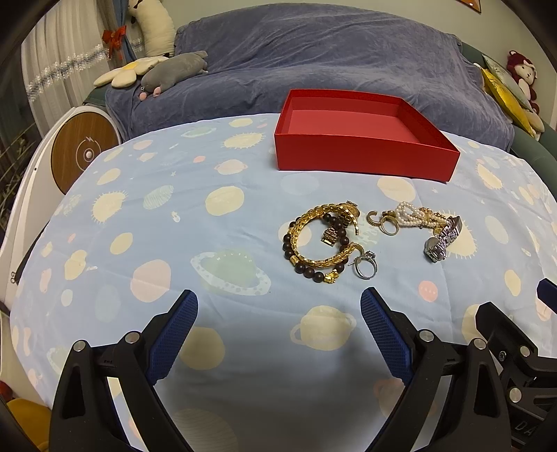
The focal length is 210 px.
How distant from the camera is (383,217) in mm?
189

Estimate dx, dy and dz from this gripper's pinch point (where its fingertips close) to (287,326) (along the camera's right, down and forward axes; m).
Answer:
(0.005, 0.029, 0.009)

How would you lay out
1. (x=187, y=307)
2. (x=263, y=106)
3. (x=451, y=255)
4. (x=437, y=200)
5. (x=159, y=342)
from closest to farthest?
(x=159, y=342) < (x=187, y=307) < (x=451, y=255) < (x=437, y=200) < (x=263, y=106)

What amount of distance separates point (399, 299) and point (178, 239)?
0.206 m

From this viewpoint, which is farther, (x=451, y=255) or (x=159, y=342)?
(x=451, y=255)

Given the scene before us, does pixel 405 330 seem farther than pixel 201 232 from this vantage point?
No

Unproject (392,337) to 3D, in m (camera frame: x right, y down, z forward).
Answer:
(0.046, 0.043, 0.073)

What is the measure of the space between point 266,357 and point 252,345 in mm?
13

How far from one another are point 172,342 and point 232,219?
145 mm

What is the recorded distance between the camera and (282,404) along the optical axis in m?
0.104

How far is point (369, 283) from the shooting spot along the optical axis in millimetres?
154

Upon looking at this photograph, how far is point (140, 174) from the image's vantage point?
0.294 m

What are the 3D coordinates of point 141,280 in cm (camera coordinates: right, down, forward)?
(-13.0, 4.4, 16.9)

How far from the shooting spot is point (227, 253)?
0.183 m

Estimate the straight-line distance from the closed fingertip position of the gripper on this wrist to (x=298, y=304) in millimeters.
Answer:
28

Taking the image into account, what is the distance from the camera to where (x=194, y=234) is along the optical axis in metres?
0.201

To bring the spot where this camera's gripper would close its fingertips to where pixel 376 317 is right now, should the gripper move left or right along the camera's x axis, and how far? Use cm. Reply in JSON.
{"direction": "right", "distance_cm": 4.7}

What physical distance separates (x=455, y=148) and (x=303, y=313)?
0.903ft

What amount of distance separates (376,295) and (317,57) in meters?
1.238

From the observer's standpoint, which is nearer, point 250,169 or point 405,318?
point 405,318

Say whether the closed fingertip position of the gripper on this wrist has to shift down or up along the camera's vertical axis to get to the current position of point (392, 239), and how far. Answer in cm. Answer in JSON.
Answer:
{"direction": "up", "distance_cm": 3.0}

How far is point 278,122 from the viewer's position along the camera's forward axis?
245 millimetres

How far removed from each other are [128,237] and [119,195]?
0.362ft

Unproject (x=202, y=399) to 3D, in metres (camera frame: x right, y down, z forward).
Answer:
(-0.052, 0.111, 0.105)

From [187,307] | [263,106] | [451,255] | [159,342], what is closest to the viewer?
[159,342]

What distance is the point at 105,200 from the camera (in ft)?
0.830

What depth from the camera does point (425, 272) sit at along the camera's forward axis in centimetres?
15.4
